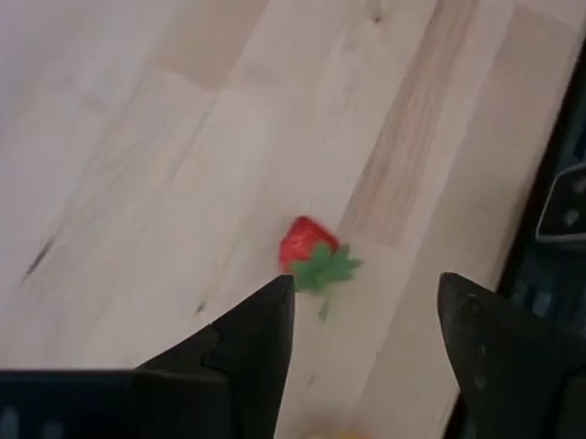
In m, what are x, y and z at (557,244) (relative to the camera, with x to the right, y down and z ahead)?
(0.128, 0.012, 0.181)

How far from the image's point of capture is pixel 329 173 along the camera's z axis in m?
0.21

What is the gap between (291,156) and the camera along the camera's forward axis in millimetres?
210

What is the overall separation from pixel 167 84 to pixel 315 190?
0.321 ft

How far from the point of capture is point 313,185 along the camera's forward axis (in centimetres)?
20.7

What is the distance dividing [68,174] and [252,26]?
12.7cm

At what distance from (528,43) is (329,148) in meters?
0.14

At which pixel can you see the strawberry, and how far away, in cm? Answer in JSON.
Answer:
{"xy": [307, 248], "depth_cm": 17.5}

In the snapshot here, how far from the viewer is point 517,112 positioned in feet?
0.72

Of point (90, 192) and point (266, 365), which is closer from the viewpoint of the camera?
point (266, 365)

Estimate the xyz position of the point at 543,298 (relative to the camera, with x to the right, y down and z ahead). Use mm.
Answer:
(127, 40, 190)

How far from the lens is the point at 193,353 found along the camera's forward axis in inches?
2.59

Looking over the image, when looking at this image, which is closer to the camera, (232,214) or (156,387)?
(156,387)

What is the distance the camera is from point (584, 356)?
5.7cm

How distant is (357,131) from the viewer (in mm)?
216

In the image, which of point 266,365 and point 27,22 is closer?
point 266,365

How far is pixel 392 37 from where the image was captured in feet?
0.75

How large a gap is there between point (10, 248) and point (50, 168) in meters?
0.04
